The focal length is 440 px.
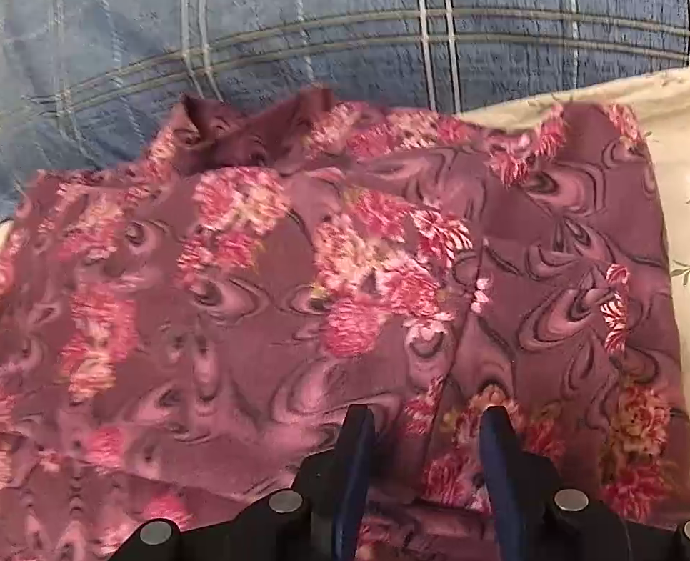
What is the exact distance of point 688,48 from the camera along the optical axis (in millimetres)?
145

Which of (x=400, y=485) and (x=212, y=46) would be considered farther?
(x=212, y=46)

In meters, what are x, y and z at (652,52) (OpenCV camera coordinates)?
(0.143, -0.116, 0.153)

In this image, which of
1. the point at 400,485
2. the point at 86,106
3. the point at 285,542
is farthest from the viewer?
the point at 86,106

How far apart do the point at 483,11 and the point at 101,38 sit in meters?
0.245

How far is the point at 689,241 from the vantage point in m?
0.135

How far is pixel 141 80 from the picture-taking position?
0.243m

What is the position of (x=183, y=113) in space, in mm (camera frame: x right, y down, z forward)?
(-98, -98, 234)

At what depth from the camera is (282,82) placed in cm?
22.5

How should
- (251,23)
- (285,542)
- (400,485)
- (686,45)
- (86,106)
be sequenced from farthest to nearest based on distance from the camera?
(86,106), (251,23), (686,45), (400,485), (285,542)

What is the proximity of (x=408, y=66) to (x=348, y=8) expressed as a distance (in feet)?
0.148

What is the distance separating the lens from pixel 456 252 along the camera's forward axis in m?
0.134

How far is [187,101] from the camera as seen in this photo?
24.0cm

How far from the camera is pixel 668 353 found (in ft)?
0.348

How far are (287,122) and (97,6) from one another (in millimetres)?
182

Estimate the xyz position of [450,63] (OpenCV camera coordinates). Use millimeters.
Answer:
(49, -110, 197)

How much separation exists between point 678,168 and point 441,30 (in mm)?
133

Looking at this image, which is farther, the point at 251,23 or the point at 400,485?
the point at 251,23

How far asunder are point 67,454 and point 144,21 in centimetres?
24.5

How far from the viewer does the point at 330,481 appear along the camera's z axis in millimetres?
83

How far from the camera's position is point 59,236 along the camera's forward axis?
0.699 ft

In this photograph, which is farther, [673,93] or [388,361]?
[673,93]

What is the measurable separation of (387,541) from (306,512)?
4.4cm
